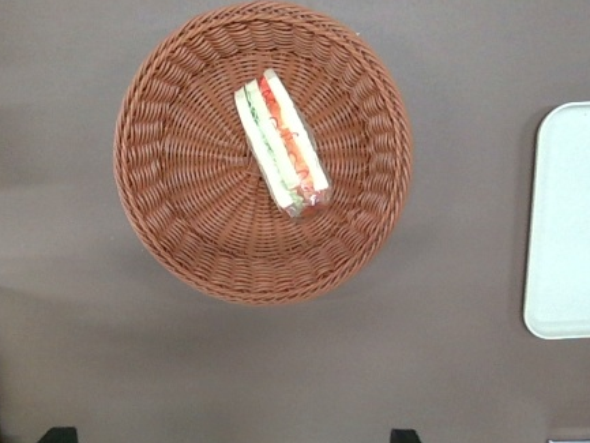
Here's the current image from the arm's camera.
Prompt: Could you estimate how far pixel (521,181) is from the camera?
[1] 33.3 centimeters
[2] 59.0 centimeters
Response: [2]

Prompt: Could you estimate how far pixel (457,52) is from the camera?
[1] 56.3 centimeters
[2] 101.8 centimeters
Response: [1]

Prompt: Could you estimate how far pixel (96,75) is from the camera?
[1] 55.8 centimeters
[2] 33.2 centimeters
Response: [1]

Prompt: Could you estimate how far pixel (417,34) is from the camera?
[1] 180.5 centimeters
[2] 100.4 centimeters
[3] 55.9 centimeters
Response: [3]

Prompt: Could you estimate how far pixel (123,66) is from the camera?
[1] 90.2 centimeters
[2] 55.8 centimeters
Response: [2]

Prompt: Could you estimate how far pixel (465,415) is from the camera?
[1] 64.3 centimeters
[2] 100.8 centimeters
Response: [1]

